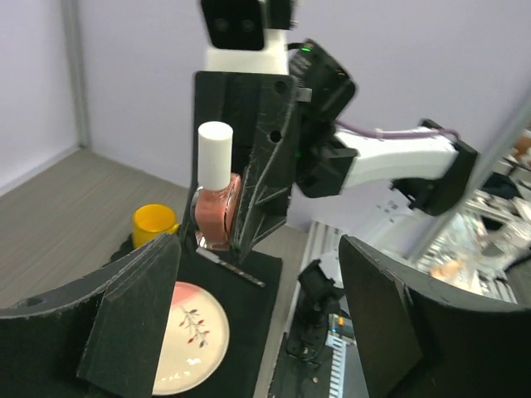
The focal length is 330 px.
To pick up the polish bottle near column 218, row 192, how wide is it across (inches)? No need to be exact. Best guess: 1 in.
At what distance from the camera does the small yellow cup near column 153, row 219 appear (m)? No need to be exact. The small yellow cup near column 153, row 219 sits about 0.69 m away.
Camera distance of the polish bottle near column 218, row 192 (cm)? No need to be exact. 17 cm or so.
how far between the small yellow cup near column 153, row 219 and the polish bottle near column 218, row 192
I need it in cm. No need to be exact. 57 cm or so.
